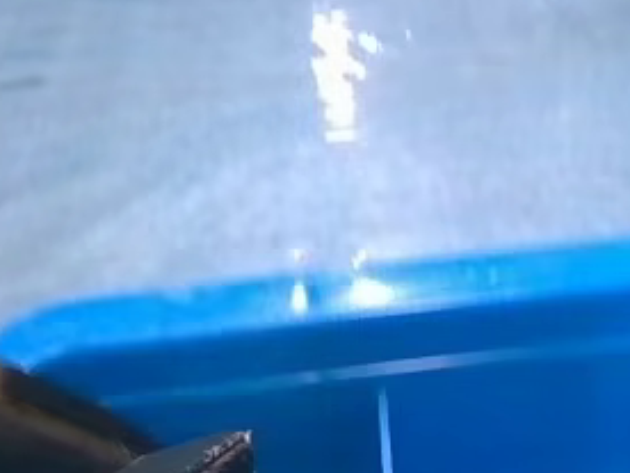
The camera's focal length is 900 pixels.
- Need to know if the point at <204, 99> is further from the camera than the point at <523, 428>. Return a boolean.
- True
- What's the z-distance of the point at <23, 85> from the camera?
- 14.2 inches
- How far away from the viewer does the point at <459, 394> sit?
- 6.2 inches
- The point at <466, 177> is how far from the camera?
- 11.3 inches
